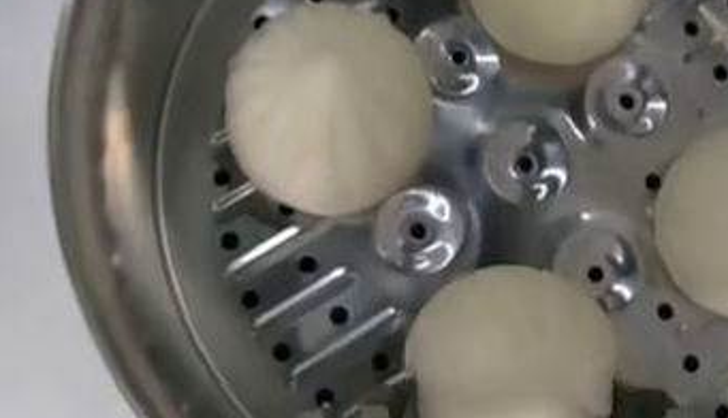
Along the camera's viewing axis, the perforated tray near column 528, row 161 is 27.7 cm out.
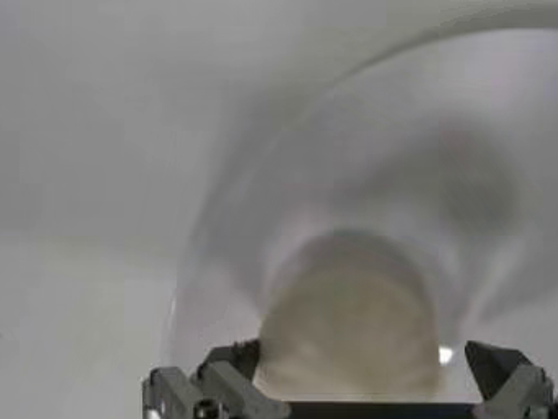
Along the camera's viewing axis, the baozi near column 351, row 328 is 23.6 cm out.
